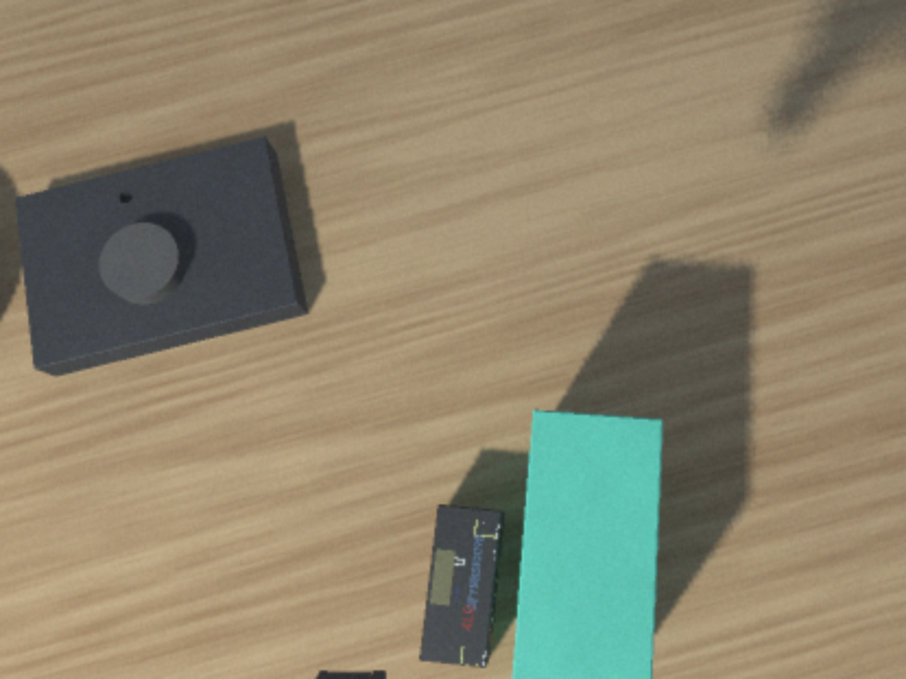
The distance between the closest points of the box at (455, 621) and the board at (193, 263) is 11.9 cm.
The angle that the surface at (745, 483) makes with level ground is 0 degrees.
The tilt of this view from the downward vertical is 18 degrees.
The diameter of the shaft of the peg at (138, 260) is 3.8 cm.
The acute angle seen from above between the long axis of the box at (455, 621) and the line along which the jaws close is 86 degrees.
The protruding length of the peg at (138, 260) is 0.9 cm.
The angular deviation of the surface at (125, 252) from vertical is 90 degrees.
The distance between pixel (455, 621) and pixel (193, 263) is 21.1 cm.
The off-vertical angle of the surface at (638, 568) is 90 degrees.
